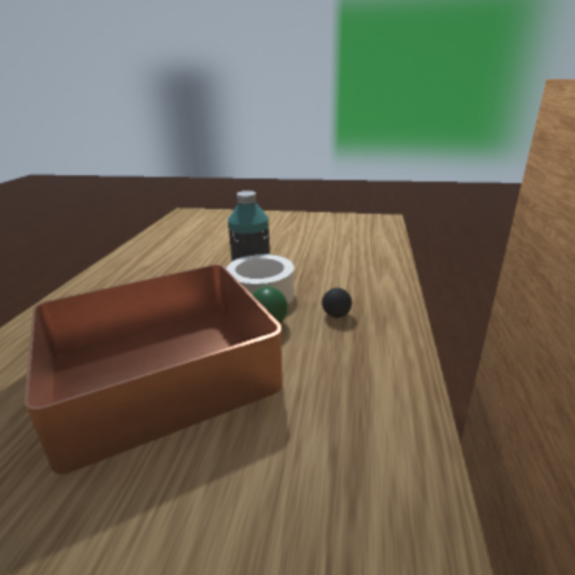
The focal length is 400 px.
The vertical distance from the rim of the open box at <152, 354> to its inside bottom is 7 cm.
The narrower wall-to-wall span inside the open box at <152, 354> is 19 cm.
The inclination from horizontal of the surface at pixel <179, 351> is 0°.
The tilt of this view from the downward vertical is 62°.
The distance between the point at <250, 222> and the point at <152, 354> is 26 cm.
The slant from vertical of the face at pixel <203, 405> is 0°.
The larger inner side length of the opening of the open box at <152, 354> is 22 cm.
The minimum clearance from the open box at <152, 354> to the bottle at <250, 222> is 11 cm.
